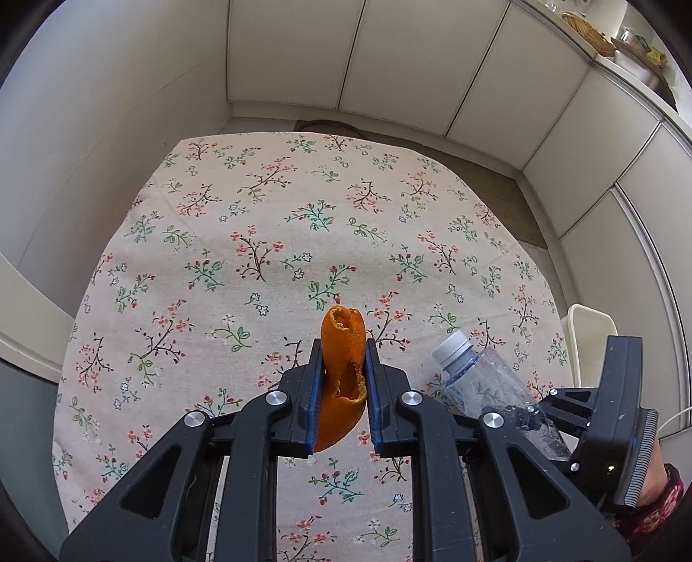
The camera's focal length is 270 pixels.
[request] Between point <249, 254> and point <332, 116>, which is at greater depth?
[reply] Point <332, 116>.
[request] what is distance of point <186, 288> to the camera
A rough figure will do. Say it as you would aloud.
[reply] Two hundred sixteen millimetres.
[request] I'm checking: point <227, 303> further than 100 millimetres from the camera?
[reply] Yes.
